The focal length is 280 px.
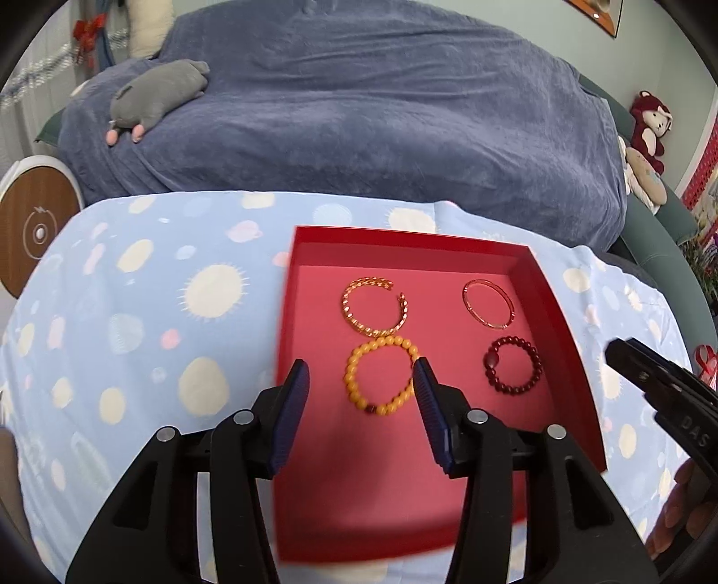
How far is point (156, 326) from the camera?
20.4 cm

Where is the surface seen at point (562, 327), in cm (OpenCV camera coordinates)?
(18.7, 3.3, 20.3)

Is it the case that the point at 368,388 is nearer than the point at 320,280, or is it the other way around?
the point at 368,388

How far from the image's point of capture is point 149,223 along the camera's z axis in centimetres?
28.2

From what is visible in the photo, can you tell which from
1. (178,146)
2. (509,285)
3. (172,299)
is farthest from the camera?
(178,146)

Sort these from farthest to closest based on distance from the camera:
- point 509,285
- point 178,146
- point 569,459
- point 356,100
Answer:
point 356,100 → point 178,146 → point 509,285 → point 569,459

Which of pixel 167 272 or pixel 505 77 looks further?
pixel 505 77

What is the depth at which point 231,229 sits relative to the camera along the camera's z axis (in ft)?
0.939

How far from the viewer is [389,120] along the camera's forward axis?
0.664 m

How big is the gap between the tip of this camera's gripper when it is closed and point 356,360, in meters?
0.080

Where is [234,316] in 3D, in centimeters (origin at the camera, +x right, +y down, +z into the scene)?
(-10.9, 2.1, 22.3)

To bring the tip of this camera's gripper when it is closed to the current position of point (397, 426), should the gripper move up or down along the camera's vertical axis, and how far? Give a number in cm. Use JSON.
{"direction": "down", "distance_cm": 6.3}

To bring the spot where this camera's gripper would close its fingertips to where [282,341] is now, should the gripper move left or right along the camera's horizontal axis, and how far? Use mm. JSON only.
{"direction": "left", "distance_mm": 49}

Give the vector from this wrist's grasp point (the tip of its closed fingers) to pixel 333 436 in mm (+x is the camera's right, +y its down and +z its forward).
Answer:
(-18, 66, 44)

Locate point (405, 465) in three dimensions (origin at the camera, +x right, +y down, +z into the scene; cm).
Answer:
(3.3, 12.2, 16.6)

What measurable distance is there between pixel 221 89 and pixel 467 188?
102.9 cm

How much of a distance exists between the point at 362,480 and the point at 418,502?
1.73 inches

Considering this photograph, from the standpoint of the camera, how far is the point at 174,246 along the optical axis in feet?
0.861

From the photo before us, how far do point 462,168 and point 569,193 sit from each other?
1.450ft

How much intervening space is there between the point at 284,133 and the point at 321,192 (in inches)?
7.84

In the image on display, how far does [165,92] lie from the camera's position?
57.0 centimetres

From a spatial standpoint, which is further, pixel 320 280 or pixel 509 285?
pixel 509 285

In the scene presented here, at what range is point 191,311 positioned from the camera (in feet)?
0.719

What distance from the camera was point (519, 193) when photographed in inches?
28.21

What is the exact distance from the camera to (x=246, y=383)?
190 mm

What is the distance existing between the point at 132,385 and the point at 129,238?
0.678 ft

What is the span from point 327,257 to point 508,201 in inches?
28.87
